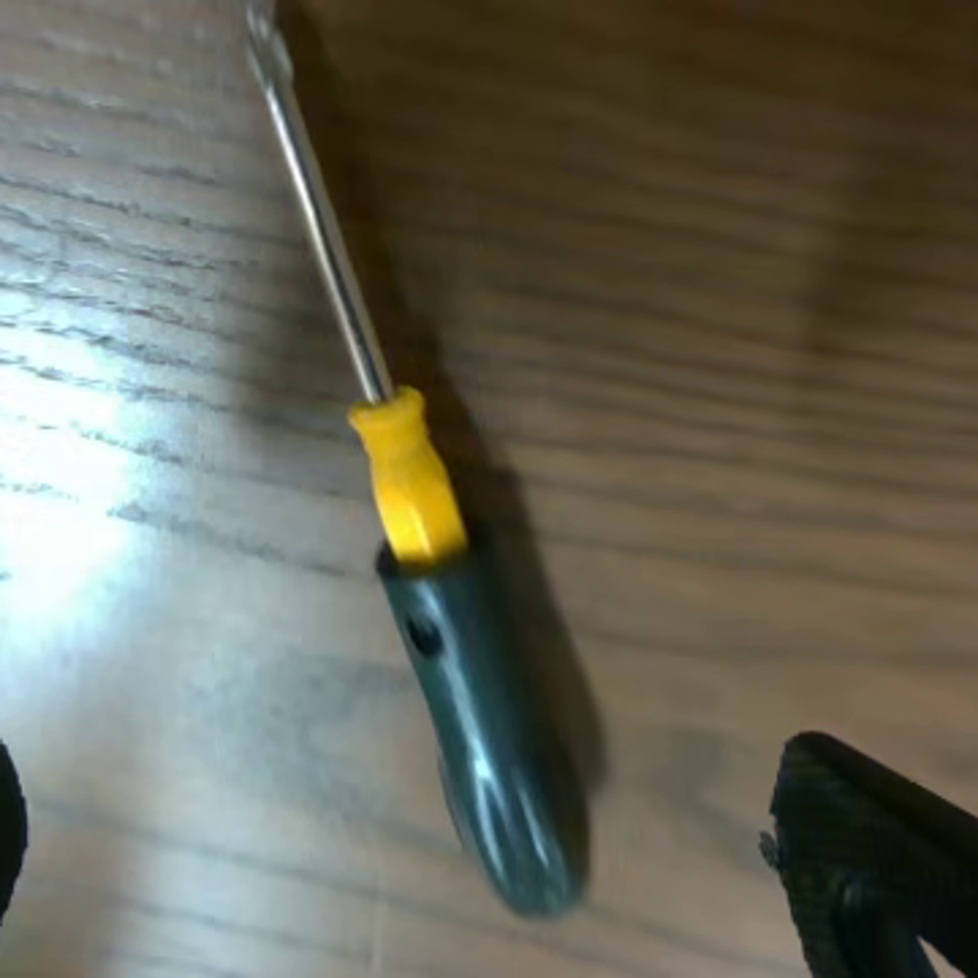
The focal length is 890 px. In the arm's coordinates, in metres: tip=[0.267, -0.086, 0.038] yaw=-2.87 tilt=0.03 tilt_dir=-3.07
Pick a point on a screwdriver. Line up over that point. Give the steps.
Screwdriver: at (506, 786)
Spot straight below the gripper: (373, 603)
Offset right in the image ≈ 0.021 m
Offset up in the image ≈ -0.031 m
Image right, in the arm's axes = (cos(yaw), sin(yaw)) = (cos(-2.87), sin(-2.87)) = (-0.963, -0.268)
Image up, in the arm's axes = (-sin(yaw), cos(yaw)) = (0.268, -0.963)
Move = offset right * image right + offset up * image up = 0.021 * (-0.963, -0.268) + (-0.031) * (0.268, -0.963) = (-0.029, 0.024) m
New position = tip + move = (0.267, -0.086) + (-0.029, 0.024) = (0.238, -0.062) m
Length of the move = sqrt((-0.029)^2 + 0.024^2) = 0.038 m
Lined up before moving (within 0.02 m)? 0.038 >= 0.02, so no
